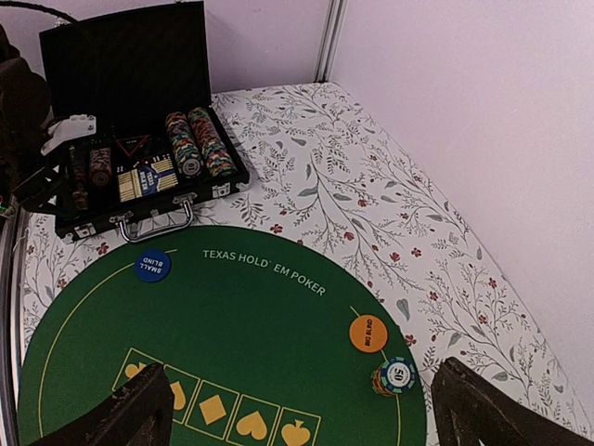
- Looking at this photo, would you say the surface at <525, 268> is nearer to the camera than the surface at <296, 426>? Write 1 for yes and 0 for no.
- 0
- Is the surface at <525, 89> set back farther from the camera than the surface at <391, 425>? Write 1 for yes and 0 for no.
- 1
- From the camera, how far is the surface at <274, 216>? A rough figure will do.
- Along the camera's viewing axis, the surface at <274, 216> is 457 millimetres out.
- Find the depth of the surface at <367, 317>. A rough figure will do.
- The surface at <367, 317> appears at a camera distance of 373 millimetres.
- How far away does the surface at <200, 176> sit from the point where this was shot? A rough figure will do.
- The camera sees the surface at <200, 176> at a depth of 472 millimetres.
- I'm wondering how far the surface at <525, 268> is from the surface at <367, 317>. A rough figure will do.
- Measured in 3D, the distance from the surface at <367, 317> to the surface at <525, 268> is 283 millimetres.
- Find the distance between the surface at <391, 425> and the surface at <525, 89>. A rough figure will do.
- A string stretched from the surface at <391, 425> to the surface at <525, 89> would measure 471 millimetres.
